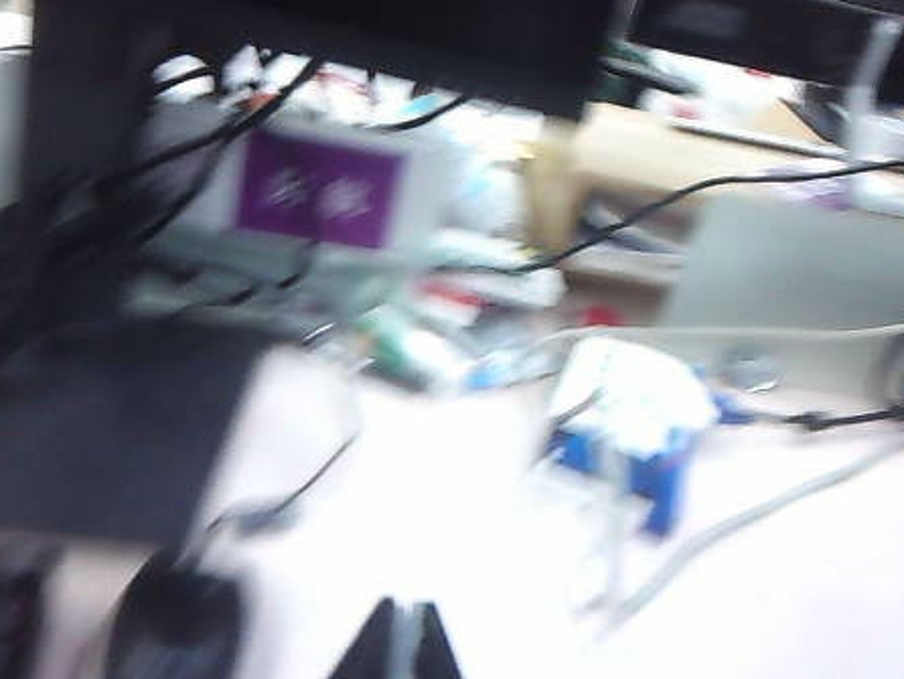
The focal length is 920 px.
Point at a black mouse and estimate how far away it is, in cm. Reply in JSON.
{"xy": [179, 621], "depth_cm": 41.7}
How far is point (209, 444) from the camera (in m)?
0.554
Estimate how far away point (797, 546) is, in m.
0.616
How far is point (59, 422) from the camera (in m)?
0.538
